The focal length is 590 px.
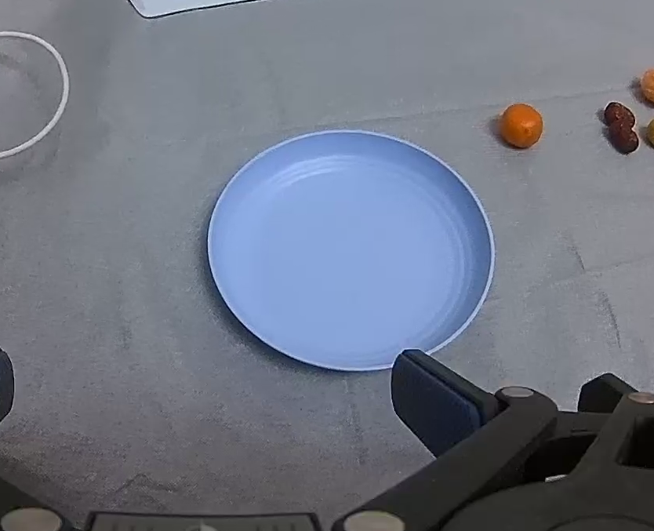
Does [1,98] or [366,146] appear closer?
[1,98]

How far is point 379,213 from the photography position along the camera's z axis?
0.42m

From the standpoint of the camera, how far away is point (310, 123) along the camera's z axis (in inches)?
19.07

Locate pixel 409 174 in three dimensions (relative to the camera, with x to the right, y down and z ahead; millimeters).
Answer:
(64, -67, 436)

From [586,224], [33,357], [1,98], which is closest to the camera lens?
[33,357]

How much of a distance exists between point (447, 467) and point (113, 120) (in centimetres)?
42.9

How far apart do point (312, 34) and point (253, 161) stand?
202mm

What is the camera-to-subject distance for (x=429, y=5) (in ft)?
1.88

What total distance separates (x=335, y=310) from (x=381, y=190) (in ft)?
0.34

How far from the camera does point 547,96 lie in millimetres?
509

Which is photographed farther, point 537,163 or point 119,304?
point 537,163

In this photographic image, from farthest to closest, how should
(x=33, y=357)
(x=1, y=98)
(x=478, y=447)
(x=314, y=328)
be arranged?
(x=314, y=328) → (x=1, y=98) → (x=33, y=357) → (x=478, y=447)

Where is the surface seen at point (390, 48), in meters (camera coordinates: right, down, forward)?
(0.067, -0.207, 0.538)

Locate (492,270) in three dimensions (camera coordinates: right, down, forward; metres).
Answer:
(0.120, 0.005, 0.409)

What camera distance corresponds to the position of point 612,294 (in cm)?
39.6

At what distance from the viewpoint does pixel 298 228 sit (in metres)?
0.41

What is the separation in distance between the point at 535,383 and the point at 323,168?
221 millimetres

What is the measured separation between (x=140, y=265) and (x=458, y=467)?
325 millimetres

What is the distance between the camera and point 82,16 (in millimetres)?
427

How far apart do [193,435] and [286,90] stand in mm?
315

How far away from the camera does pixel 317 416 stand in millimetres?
350

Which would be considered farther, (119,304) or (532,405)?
(119,304)

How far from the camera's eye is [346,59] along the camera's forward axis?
0.53 metres
